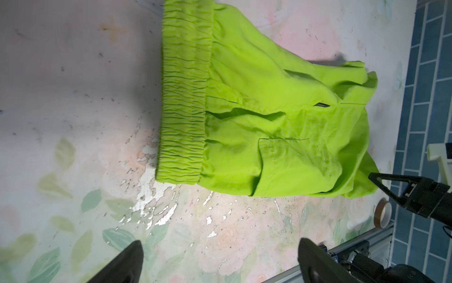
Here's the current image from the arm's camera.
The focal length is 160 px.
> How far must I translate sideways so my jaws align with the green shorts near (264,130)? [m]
Looks like 0.069 m to the right.
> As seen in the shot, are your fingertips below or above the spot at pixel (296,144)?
In the shot, the fingertips are below the spot at pixel (296,144).
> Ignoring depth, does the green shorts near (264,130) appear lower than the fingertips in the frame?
No.
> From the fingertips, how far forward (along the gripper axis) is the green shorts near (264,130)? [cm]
That'd be 16.4 cm.
